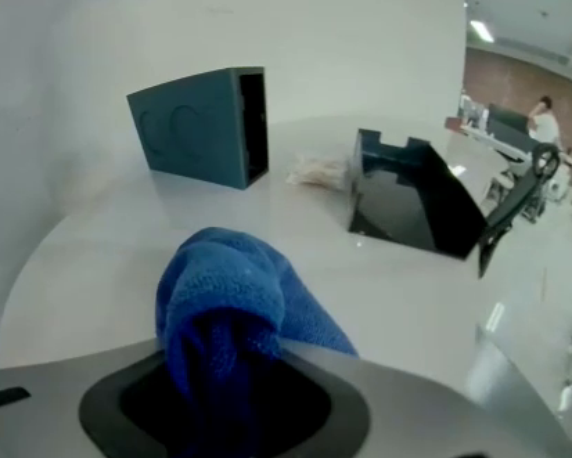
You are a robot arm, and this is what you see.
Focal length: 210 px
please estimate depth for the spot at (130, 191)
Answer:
0.282 m
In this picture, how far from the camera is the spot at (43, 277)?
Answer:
0.134 m
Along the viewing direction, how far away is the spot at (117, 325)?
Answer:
0.119 m
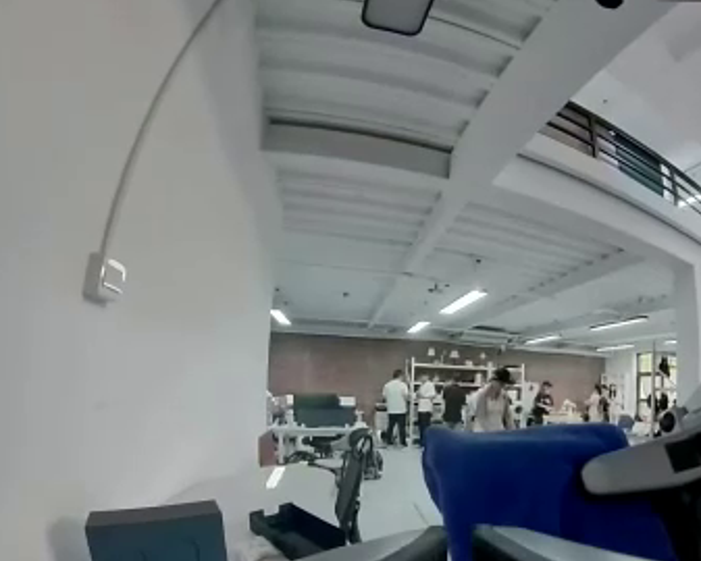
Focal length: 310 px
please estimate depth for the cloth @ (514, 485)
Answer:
0.130 m
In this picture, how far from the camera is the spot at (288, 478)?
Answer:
1.078 m
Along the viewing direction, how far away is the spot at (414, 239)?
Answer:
3.200 m
